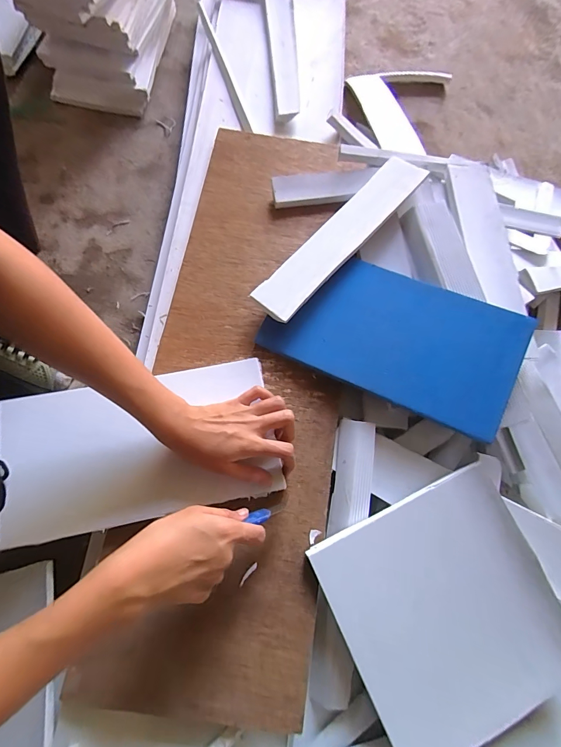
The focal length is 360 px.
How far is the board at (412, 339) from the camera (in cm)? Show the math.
Endpoints: (266, 317), (506, 408)
Physical span ~ 30.1 cm
Span in the image = sqrt((506 - 266)**2 + (408 - 317)**2) = 257 px
Depth = focal length * physical span / span in the image = 360 * 30.1 / 257 = 42.2 cm
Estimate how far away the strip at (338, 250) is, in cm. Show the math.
Endpoints: (412, 164), (264, 311)
Physical span ~ 26.2 cm
Span in the image = sqrt((412 - 264)**2 + (311 - 164)**2) = 209 px
Depth = focal length * physical span / span in the image = 360 * 26.2 / 209 = 45.1 cm
